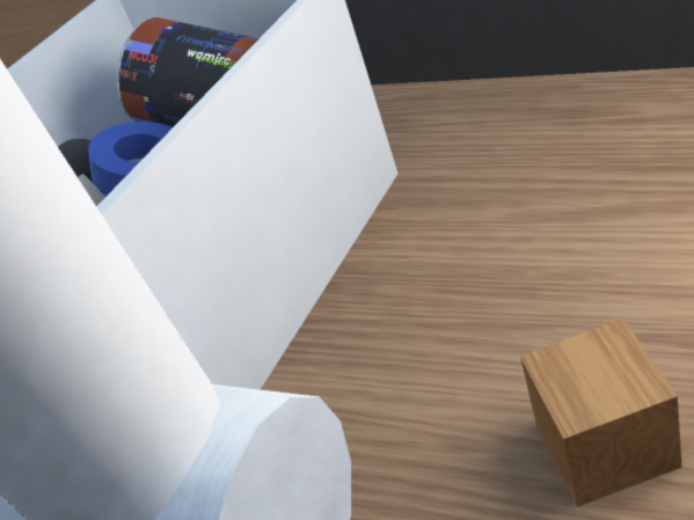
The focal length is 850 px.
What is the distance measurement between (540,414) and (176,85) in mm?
309

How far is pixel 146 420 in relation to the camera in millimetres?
251

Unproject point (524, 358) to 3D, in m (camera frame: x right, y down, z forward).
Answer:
(0.088, 0.049, 0.421)

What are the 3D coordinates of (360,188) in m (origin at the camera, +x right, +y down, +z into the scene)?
(0.010, -0.053, 0.625)

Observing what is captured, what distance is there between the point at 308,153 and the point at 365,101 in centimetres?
8.3

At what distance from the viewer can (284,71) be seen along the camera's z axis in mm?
530

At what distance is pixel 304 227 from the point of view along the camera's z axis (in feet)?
1.852

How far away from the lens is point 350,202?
61.3cm

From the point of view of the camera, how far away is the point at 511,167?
63.7 centimetres

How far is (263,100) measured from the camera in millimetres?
514

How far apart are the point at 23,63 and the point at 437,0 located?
493 mm

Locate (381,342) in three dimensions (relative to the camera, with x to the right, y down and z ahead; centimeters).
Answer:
(2.2, 5.2, 53.8)

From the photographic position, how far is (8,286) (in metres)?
0.209

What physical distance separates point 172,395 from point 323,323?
309mm

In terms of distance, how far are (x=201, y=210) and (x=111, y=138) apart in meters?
0.116

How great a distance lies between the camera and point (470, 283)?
21.85 inches

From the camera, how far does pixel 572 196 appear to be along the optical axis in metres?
0.591
